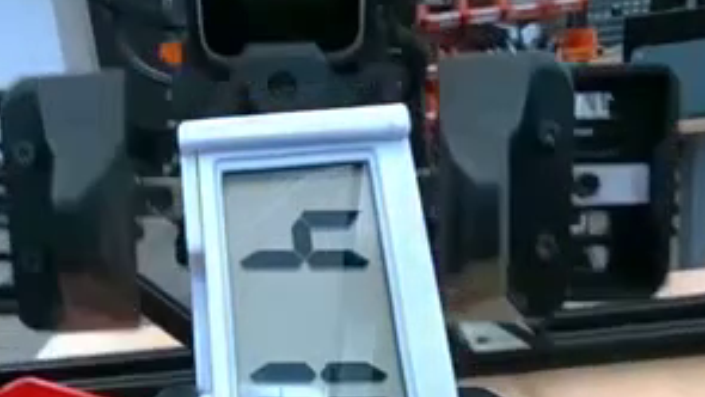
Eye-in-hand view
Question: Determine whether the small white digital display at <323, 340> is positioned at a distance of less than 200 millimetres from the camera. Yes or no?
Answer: Yes

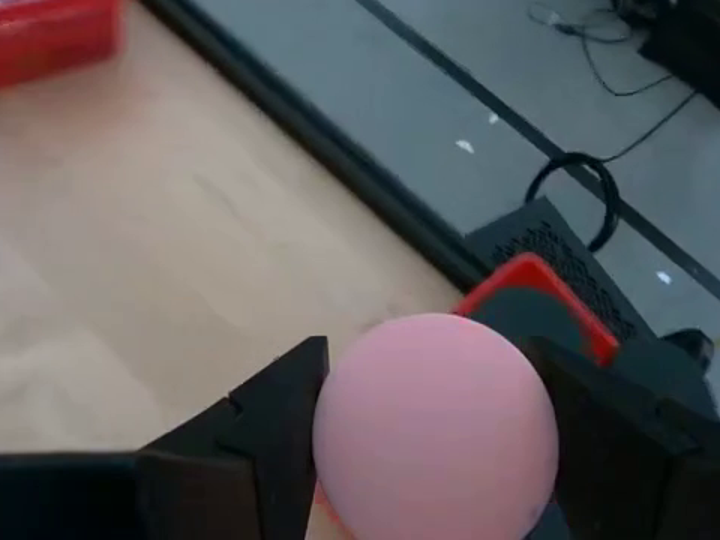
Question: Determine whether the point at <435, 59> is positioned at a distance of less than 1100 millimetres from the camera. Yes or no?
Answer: No

